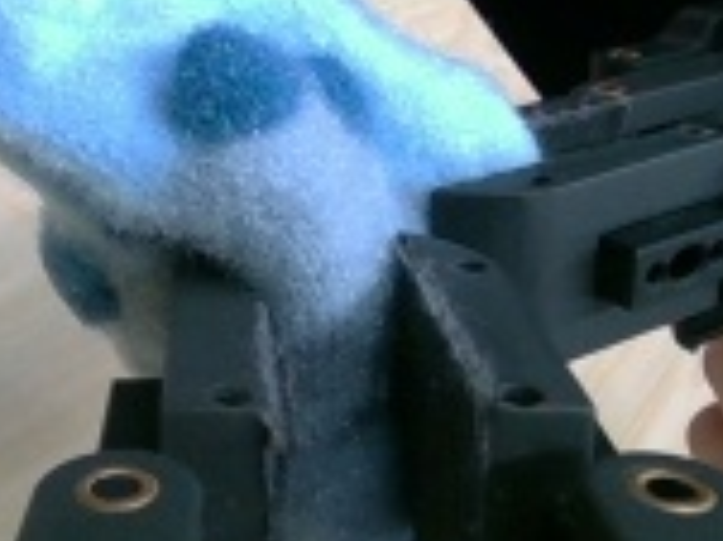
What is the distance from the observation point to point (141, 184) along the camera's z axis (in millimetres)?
84

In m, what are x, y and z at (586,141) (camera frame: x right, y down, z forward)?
(0.032, -0.019, 0.155)

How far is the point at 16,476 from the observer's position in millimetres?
218

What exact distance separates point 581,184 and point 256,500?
73 mm

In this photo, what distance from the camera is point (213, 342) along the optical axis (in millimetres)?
74

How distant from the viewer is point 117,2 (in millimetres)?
90

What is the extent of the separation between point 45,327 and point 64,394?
0.058 ft

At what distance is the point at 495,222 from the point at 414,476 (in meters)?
0.045

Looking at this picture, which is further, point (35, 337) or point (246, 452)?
point (35, 337)

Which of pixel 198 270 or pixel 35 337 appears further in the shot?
pixel 35 337

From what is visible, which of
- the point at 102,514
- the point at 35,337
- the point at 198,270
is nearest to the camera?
the point at 102,514

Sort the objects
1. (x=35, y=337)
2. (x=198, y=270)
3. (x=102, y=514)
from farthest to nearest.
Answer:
(x=35, y=337)
(x=198, y=270)
(x=102, y=514)

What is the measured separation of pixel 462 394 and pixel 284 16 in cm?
4.8

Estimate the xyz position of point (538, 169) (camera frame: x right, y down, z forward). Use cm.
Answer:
(2.1, -1.2, 13.2)

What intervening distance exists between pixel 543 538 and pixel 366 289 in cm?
2.9

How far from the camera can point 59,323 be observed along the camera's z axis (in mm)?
246

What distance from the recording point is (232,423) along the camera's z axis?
0.212 feet

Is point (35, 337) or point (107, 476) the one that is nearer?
point (107, 476)

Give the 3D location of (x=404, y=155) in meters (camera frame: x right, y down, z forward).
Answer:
(0.004, -0.012, 0.111)

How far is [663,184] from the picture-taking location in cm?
13.4

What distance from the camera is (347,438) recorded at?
8.6 centimetres

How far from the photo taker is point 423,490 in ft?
0.260

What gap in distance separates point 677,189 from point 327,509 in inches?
2.85
